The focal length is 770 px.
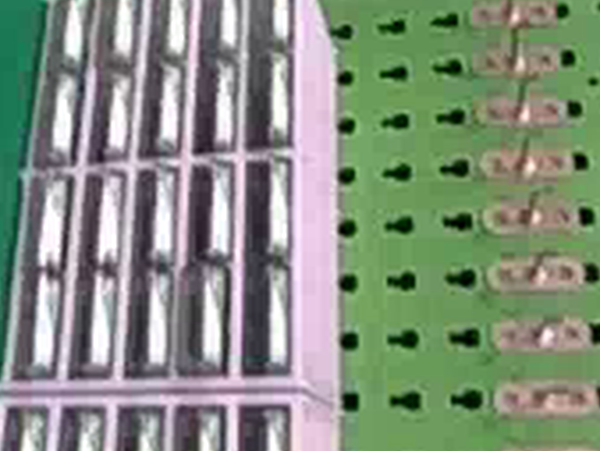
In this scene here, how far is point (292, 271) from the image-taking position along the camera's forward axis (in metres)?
0.517

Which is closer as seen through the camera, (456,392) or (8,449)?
(8,449)

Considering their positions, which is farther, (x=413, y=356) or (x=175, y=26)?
(x=413, y=356)

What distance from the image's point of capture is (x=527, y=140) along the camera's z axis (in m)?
0.670

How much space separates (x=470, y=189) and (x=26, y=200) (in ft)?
1.200

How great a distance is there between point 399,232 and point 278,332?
0.217 m

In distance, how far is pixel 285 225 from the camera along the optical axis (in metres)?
0.526

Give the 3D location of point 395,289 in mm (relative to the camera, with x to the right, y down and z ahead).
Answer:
(82, 55, 655)

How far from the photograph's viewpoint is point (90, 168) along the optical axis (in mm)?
575

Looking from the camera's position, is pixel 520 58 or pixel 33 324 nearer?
pixel 33 324

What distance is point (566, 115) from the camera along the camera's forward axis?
2.198ft

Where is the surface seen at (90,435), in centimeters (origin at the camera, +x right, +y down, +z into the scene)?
(-13.8, 13.9, 50.5)

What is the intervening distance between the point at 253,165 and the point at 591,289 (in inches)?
11.54

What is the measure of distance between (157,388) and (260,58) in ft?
0.825

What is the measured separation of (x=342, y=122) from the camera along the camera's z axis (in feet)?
2.363

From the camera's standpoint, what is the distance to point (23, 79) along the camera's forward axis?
23.68 inches

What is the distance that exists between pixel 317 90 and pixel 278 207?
5.42 inches

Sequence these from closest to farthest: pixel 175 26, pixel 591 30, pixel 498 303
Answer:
pixel 175 26 < pixel 498 303 < pixel 591 30

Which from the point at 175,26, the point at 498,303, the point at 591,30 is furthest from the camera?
the point at 591,30

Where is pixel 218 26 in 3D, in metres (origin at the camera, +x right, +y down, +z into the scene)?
(-0.063, -0.154, 0.595)

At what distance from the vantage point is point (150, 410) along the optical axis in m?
0.509

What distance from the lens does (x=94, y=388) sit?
1.700 ft

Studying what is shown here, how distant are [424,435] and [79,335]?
279 millimetres
